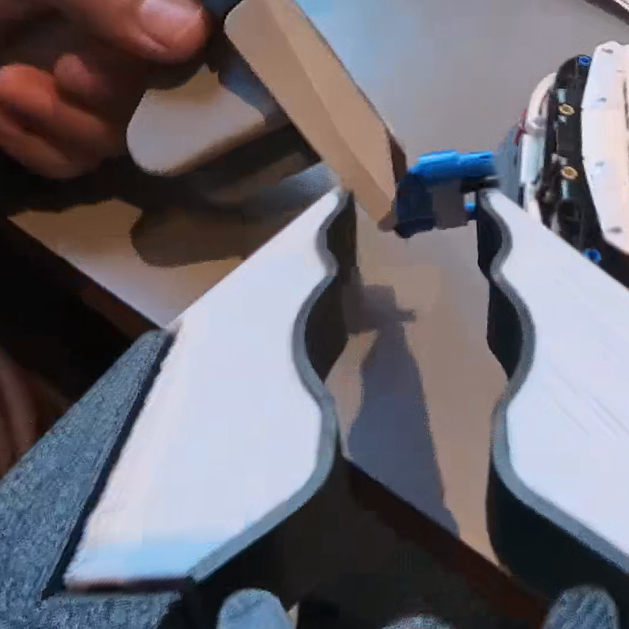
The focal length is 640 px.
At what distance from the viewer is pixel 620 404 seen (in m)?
0.077

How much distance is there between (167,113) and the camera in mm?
176

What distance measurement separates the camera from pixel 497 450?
75 mm

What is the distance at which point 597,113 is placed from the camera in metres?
0.199

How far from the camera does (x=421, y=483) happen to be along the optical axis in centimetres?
18.8

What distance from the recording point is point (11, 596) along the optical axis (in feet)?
0.225
